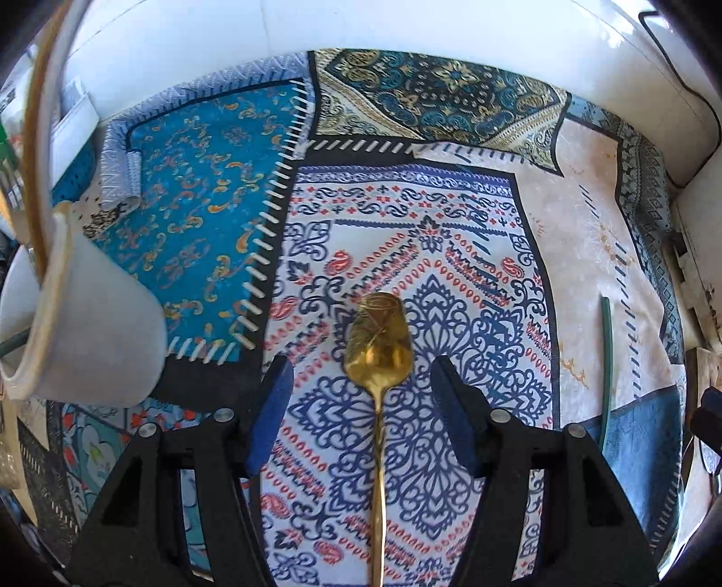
[request] Need depth of the spot at pixel [553, 163] from the camera.
[reply] 21 cm
[request] distance camera the spot at pixel [593, 270]
[reply] 16 cm
[request] Can you estimate how far the spot at pixel [549, 402] is from the spot at pixel [295, 198]?
[reply] 21 cm
[request] the camera and the spot at pixel [295, 198] less than 11 cm apart?
[reply] no
[request] Report the depth value at the spot at pixel [534, 292].
[reply] 15 cm
